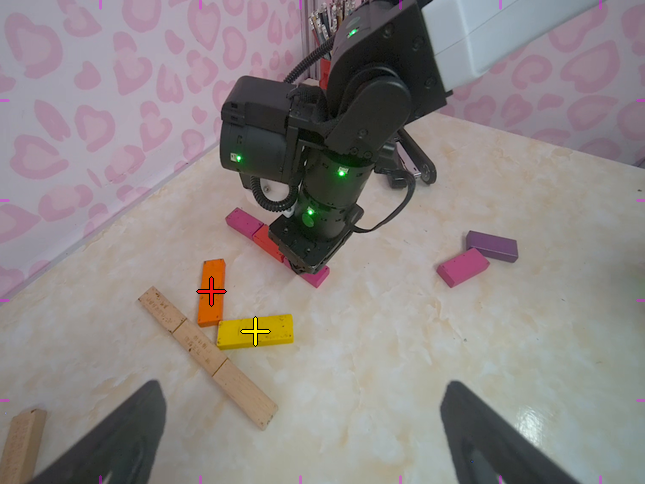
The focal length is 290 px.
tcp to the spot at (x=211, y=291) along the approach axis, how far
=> 24.5 cm
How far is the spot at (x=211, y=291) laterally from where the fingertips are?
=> 12.2 cm to the left
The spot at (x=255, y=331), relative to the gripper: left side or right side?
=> Left
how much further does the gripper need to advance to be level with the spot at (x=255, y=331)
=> 19.3 cm
